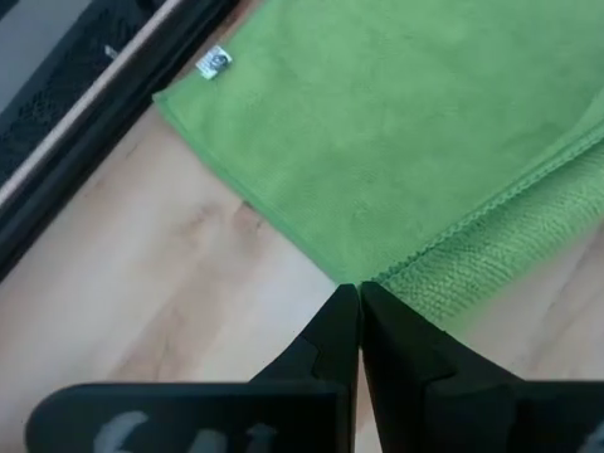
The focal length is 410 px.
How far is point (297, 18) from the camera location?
10.76 inches

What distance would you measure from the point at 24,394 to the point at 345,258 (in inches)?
7.98

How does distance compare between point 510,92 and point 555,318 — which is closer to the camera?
point 555,318

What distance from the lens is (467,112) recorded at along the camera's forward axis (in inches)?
9.43

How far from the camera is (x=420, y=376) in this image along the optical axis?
0.194ft

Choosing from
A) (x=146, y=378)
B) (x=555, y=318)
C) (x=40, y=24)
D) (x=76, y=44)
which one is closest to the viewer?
(x=555, y=318)

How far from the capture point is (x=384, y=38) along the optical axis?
0.261 meters

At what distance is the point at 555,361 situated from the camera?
20.5 cm

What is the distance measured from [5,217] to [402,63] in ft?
0.853

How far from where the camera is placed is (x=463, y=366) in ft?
0.199

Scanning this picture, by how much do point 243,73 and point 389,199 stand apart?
127mm

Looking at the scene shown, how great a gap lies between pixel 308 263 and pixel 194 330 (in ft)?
0.249

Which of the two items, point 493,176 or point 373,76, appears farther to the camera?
point 373,76

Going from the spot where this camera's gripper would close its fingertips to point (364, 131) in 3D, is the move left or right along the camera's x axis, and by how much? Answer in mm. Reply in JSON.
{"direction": "right", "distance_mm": 24}

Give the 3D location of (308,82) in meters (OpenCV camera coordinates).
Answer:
(0.005, -0.092, 0.261)

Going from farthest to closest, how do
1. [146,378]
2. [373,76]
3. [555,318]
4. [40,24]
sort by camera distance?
[40,24] > [373,76] > [146,378] > [555,318]

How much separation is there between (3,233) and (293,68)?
0.204 meters

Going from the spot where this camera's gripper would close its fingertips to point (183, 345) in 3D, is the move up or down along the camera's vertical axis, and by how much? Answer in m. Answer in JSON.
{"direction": "down", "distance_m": 0.048}

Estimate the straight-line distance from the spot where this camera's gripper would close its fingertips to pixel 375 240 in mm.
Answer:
126

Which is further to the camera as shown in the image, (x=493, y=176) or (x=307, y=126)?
(x=307, y=126)

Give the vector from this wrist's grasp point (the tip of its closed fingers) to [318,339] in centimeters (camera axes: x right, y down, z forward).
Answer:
(-1.1, 0.0, -3.6)

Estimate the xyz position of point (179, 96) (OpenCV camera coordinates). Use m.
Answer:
(-0.080, -0.086, 0.271)

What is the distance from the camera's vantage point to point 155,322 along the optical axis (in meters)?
0.239

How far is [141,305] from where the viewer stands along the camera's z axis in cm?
24.3

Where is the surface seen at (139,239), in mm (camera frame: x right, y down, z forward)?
(-100, 8, 253)

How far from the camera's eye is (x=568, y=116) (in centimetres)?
23.0

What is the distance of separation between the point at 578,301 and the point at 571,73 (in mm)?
135
